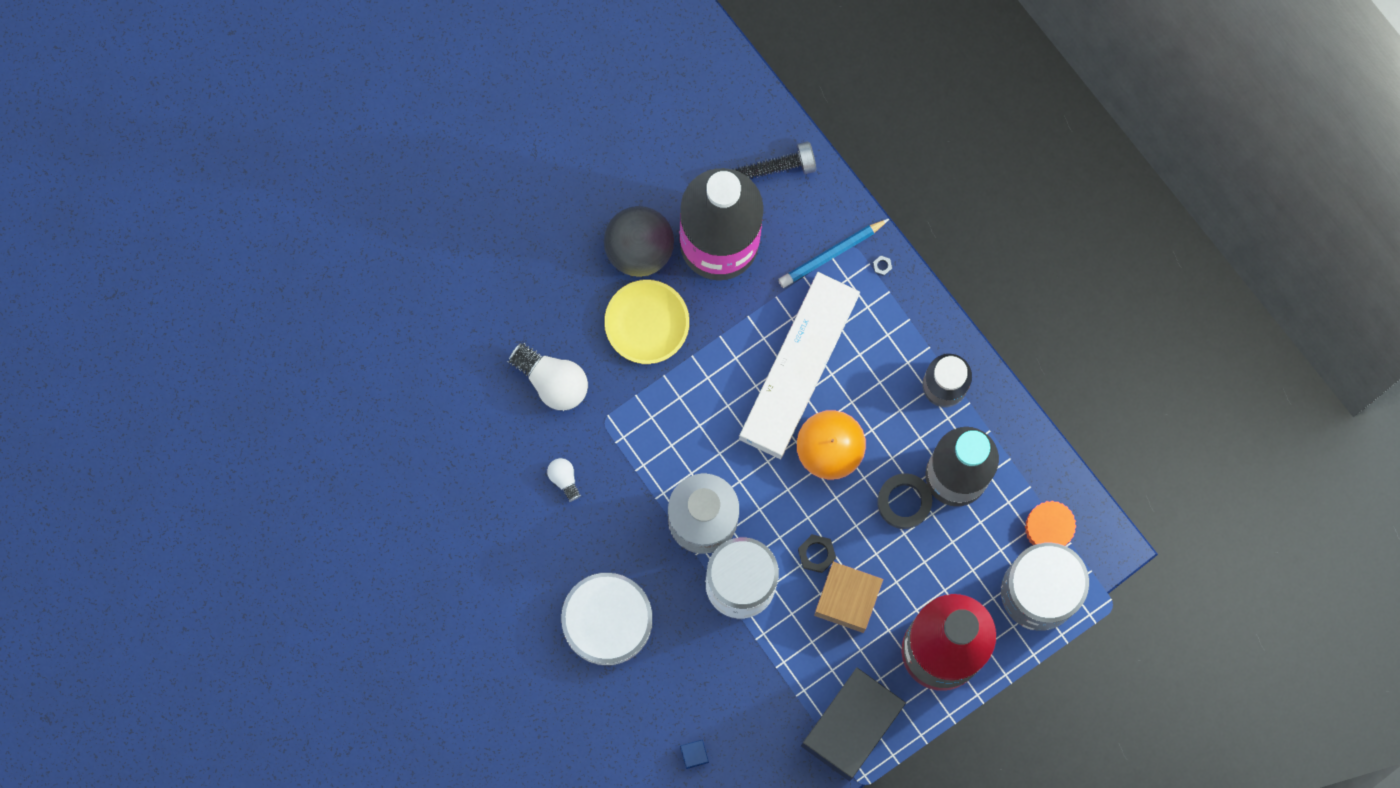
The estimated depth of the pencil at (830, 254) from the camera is four hundred forty-six centimetres.
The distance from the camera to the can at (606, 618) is four hundred thirty-nine centimetres.
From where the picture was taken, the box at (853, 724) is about four hundred thirty-five centimetres away.
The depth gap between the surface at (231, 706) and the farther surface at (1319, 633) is sixty-six centimetres.
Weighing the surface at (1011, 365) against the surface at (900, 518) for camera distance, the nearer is the surface at (900, 518).
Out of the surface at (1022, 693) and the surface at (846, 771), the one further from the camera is the surface at (1022, 693).
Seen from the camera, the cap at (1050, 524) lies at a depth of four hundred forty-one centimetres.
